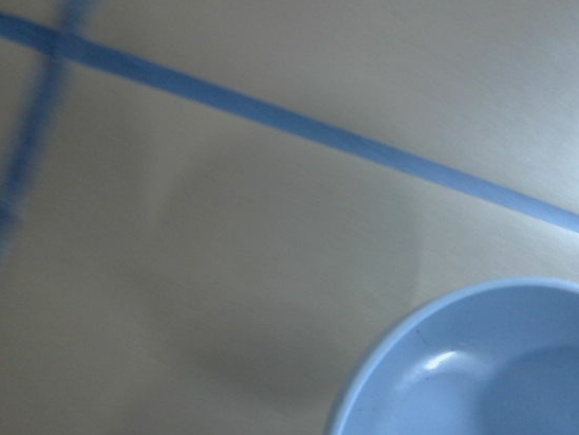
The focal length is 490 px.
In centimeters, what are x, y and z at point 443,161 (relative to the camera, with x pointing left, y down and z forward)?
(-7.8, -2.8, 25.0)

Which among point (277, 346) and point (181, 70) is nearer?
point (181, 70)

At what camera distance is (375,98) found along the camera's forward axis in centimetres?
23.3

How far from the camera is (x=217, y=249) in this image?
212 millimetres

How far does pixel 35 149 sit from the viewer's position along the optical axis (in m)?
0.19

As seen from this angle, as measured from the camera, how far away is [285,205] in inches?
8.73

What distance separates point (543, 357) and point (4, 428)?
21.9cm

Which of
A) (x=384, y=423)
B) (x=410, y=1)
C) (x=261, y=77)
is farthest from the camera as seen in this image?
(x=410, y=1)

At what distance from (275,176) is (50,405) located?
0.13 meters

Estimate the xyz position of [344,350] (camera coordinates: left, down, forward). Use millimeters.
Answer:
(-27, 66, 240)

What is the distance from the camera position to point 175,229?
8.11 inches

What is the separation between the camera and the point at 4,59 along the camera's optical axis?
0.598ft

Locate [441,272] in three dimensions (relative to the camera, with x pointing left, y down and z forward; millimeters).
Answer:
(-78, 28, 254)

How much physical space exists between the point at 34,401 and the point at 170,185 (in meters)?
0.10

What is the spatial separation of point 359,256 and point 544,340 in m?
0.09

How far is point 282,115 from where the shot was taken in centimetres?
21.9

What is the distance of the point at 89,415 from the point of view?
0.660 feet

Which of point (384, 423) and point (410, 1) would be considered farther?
point (410, 1)

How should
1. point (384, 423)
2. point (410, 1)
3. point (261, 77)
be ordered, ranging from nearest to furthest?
point (384, 423)
point (261, 77)
point (410, 1)

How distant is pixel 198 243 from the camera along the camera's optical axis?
209 millimetres

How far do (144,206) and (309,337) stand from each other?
0.10 metres

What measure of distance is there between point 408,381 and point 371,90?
13.0 centimetres
